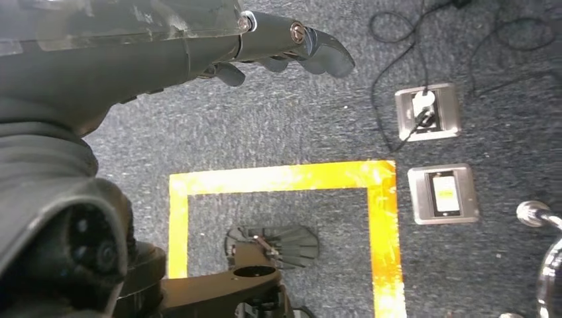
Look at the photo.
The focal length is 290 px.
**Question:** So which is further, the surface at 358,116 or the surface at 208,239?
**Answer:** the surface at 208,239

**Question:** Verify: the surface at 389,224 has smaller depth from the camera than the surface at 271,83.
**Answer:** yes

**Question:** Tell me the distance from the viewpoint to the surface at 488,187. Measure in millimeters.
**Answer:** 578mm

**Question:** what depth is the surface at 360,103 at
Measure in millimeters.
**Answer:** 680mm

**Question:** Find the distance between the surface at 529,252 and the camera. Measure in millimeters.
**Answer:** 546mm

